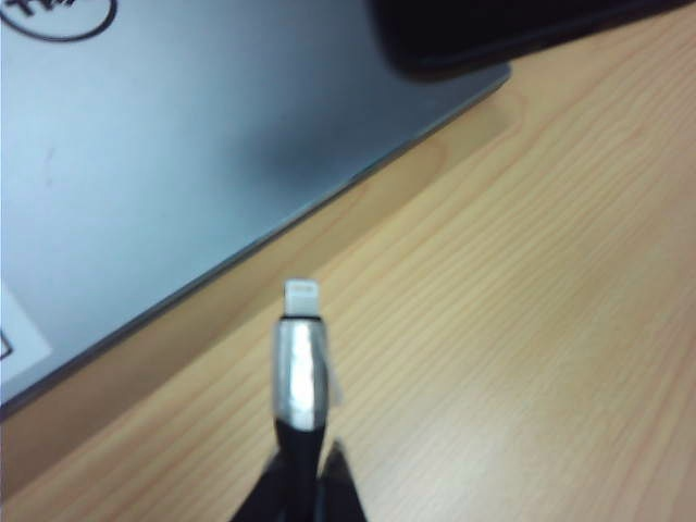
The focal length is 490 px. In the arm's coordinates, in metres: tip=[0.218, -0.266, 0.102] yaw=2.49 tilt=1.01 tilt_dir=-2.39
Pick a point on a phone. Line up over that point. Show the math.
Phone: pixel (436, 37)
Spot straight below the gripper: (309, 460)
Offset right in the image ≈ 0.014 m
Offset up in the image ≈ 0.080 m
Image right, in the arm's axes = (cos(yaw), sin(yaw)) = (cos(2.49), sin(2.49)) = (-0.795, 0.606)
Image up, in the arm's axes = (-sin(yaw), cos(yaw)) = (-0.606, -0.795)
Move = offset right × image right + offset up × image up = 0.014 × (-0.795, 0.606) + 0.080 × (-0.606, -0.795) = (-0.060, -0.055) m
New position = tip + move = (0.218, -0.266) + (-0.060, -0.055) = (0.158, -0.321) m
Distance to move = √((-0.060)² + (-0.055)²) = 0.081 m
Lined up before moving (within 0.02 m)? 0.081 ≥ 0.02, so no
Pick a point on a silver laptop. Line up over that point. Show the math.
Silver laptop: pixel (175, 131)
Spot straight below the gripper: (309, 460)
Offset right in the image ≈ -0.047 m
Offset up in the image ≈ 0.108 m
Image right, in the arm's axes = (cos(yaw), sin(yaw)) = (cos(2.49), sin(2.49)) = (-0.795, 0.606)
Image up, in the arm's axes = (-sin(yaw), cos(yaw)) = (-0.606, -0.795)
Move = offset right × image right + offset up × image up = -0.047 × (-0.795, 0.606) + 0.108 × (-0.606, -0.795) = (-0.028, -0.114) m
New position = tip + move = (0.218, -0.266) + (-0.028, -0.114) = (0.190, -0.380) m
Distance to move = √((-0.028)² + (-0.114)²) = 0.117 m
Lined up before moving (within 0.02 m)? 0.117 ≥ 0.02, so no
